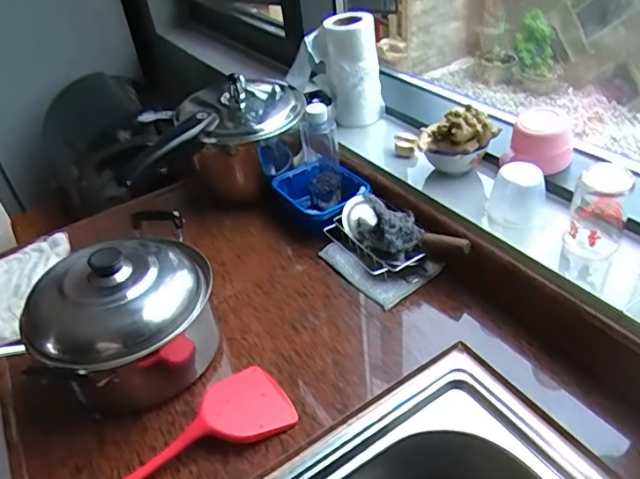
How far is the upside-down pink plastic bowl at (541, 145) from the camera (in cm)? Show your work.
Opposite edges: (500, 157), (573, 157)
True size ≈ 9.8 cm
Size in the image = 573 - 500 = 73 px
Focal length ≈ 510 px
Depth = focal length × true size / size in the image = 510 × 9.8 / 73 = 68.5 cm
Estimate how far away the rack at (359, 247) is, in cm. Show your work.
Opposite edges: (333, 219), (416, 264)
True size ≈ 13.7 cm
Size in the image = √((416 - 333)² + (264 - 219)²) = 94 px
Depth = focal length × true size / size in the image = 510 × 13.7 / 94 = 74.3 cm
